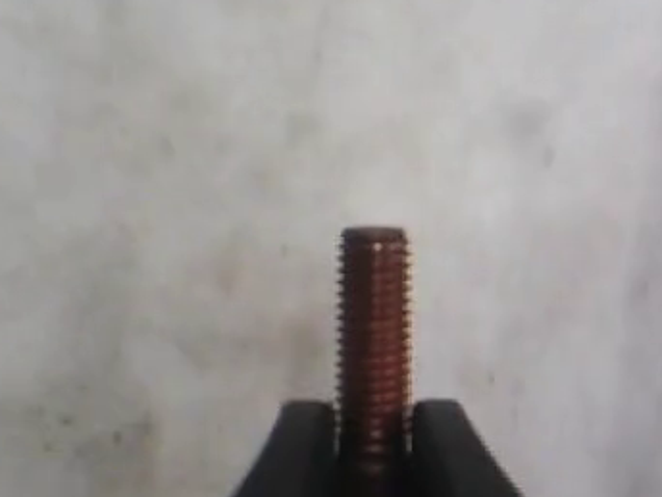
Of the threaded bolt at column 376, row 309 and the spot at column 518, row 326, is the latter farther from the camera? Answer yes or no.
yes
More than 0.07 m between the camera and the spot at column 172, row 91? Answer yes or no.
yes
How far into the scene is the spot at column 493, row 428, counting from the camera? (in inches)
7.5 in
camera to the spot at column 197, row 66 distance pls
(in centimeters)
15.8 cm
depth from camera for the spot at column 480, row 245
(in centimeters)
18.1 cm
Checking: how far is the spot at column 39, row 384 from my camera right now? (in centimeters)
16.1 cm
